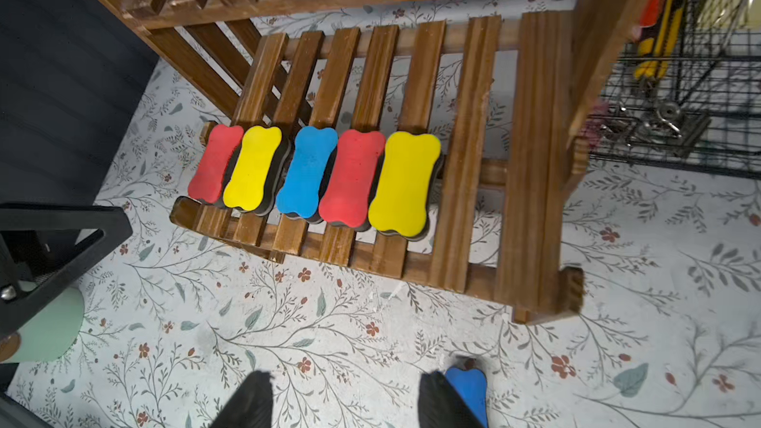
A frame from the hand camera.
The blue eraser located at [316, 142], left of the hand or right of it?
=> left
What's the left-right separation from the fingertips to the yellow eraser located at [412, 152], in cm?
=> 4.4 centimetres right
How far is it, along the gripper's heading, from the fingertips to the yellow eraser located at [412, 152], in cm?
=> 16.1 centimetres
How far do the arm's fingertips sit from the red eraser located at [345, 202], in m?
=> 0.151 metres
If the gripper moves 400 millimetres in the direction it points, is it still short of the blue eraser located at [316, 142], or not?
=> nope
